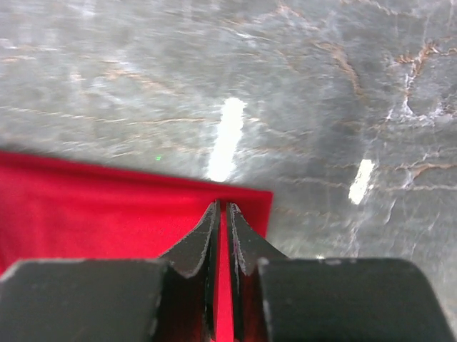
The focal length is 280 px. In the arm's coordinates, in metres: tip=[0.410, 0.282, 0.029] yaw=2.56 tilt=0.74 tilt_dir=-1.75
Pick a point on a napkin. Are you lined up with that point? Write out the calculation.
Napkin: pixel (107, 214)
Where the gripper would land if lowered straight down: (223, 210)
Error right in the picture ≈ -0.090 m
Error up in the picture ≈ -0.016 m
Picture right, in the arm's axes = (cos(yaw), sin(yaw)) = (cos(2.56), sin(2.56)) = (-0.836, 0.549)
Picture up, in the arm's axes = (-sin(yaw), cos(yaw)) = (-0.549, -0.836)
Move = error right * picture right + error up * picture up = -0.090 * (-0.836, 0.549) + (-0.016) * (-0.549, -0.836) = (0.084, -0.036) m
New position = tip + move = (0.410, 0.282) + (0.084, -0.036) = (0.494, 0.246) m
Length of the move = sqrt(0.084^2 + (-0.036)^2) = 0.091 m
Lined up (within 0.02 m)? 0.091 >= 0.02, so no
